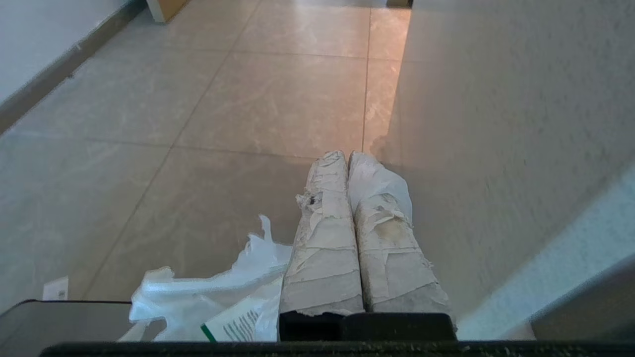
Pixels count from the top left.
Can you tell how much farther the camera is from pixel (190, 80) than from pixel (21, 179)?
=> 0.34 meters more distance.
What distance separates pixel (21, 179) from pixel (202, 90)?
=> Close to 0.65 meters.
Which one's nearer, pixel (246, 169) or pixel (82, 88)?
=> Going with pixel (246, 169).
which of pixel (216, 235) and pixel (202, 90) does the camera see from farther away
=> Pixel (202, 90) is deeper.
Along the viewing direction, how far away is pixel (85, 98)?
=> That's 1.24 meters.
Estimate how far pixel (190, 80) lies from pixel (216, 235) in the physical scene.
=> Roughly 0.77 meters.
